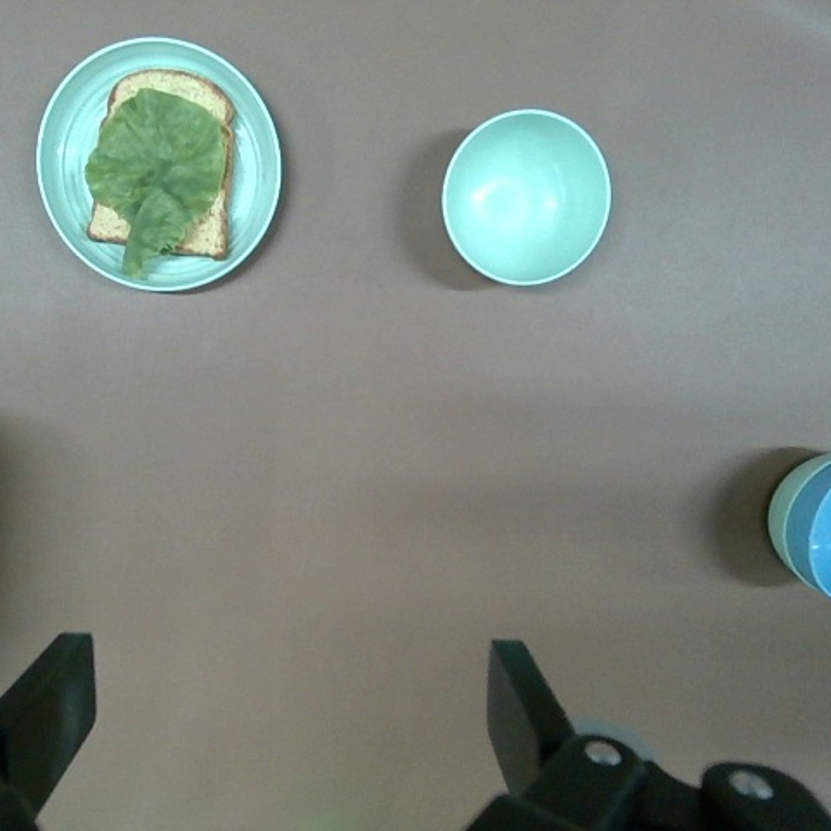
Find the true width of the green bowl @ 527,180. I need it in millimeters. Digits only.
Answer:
134
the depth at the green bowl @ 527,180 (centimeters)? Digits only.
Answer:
56.8
